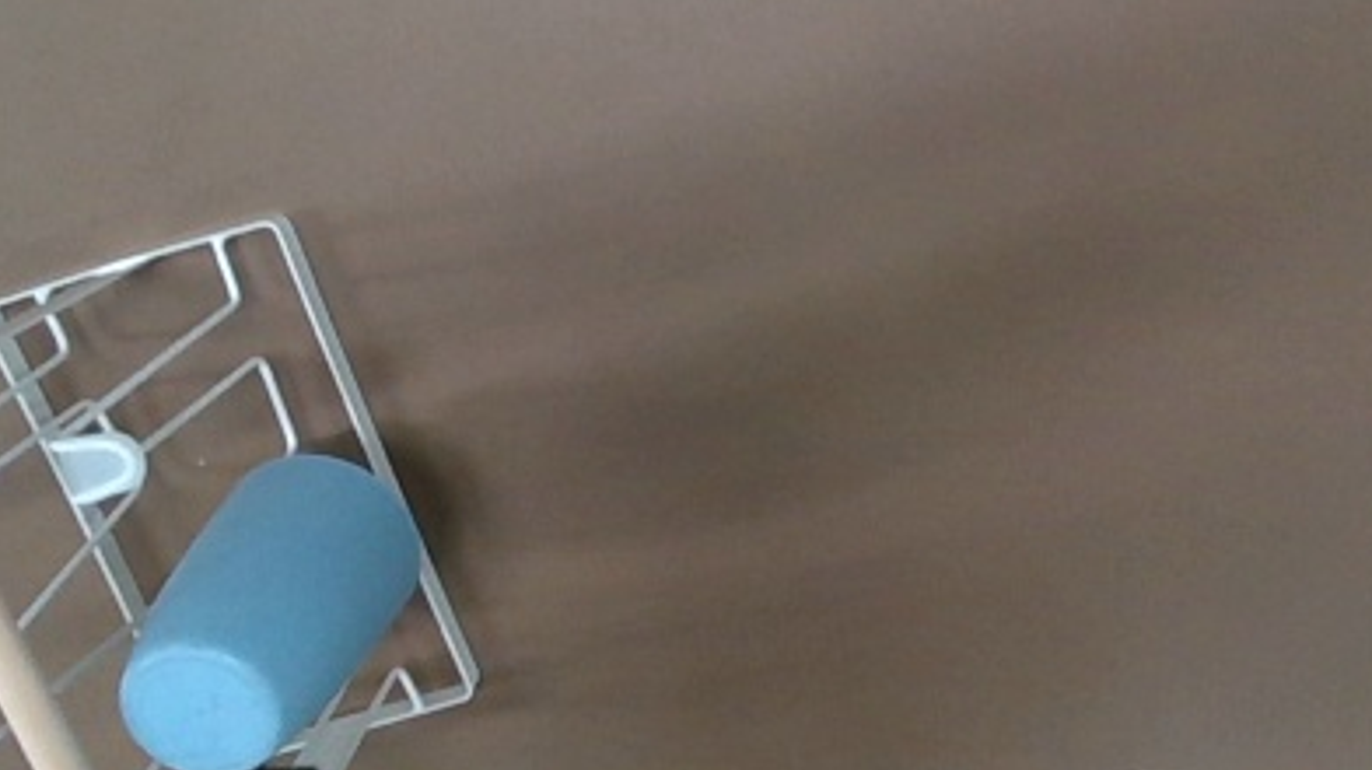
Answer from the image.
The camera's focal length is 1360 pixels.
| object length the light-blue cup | 13 centimeters |
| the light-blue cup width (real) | 7 centimeters |
